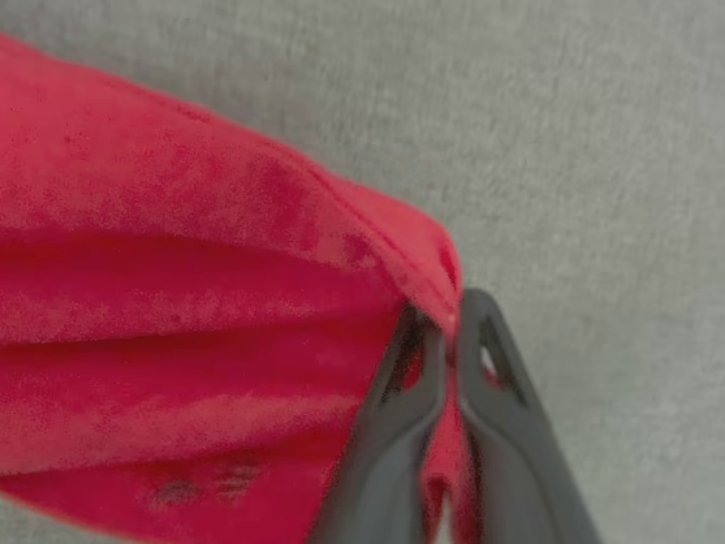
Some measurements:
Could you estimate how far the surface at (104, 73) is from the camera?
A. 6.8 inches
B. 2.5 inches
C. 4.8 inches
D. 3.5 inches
C
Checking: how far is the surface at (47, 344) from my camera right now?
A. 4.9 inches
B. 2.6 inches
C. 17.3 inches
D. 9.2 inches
A
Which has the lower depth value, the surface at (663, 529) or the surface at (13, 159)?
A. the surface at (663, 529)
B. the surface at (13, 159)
B
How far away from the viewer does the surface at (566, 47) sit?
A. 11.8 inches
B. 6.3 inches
B
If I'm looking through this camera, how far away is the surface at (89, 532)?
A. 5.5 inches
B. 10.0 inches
A
